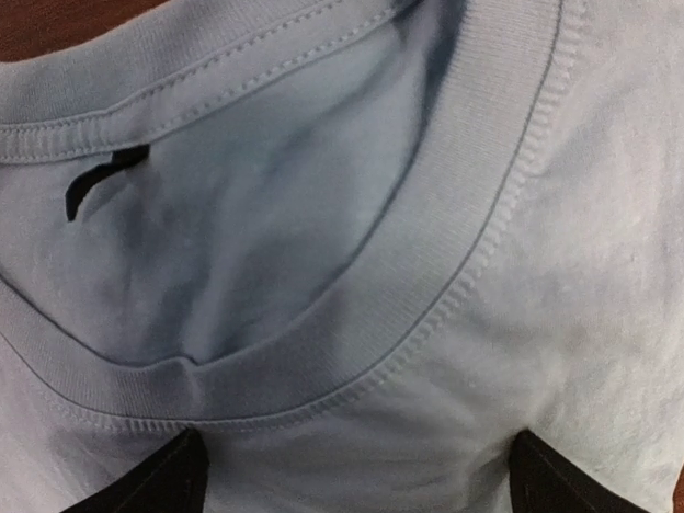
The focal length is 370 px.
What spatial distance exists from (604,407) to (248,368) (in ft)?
0.351

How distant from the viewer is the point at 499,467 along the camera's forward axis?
93 millimetres

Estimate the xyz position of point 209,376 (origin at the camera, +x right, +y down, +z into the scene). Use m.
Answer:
(-0.034, 0.030, 0.087)

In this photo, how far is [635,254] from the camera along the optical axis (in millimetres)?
81

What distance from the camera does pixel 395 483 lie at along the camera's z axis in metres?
0.093

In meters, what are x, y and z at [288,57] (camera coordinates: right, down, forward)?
(-0.012, -0.044, 0.073)

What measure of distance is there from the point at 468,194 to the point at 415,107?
0.075ft

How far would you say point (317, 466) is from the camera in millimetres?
92

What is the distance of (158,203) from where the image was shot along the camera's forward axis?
8.3cm

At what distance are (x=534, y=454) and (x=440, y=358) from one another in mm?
36

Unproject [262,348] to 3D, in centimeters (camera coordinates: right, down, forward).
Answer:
(-1.9, 2.2, 8.6)

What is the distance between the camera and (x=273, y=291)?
0.085 m

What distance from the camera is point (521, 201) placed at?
0.262ft

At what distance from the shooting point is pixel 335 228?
8.2 cm

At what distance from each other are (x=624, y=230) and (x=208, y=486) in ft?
0.471

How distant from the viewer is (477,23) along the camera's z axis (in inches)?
2.84

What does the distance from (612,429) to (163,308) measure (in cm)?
14.1

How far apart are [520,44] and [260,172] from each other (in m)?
0.070
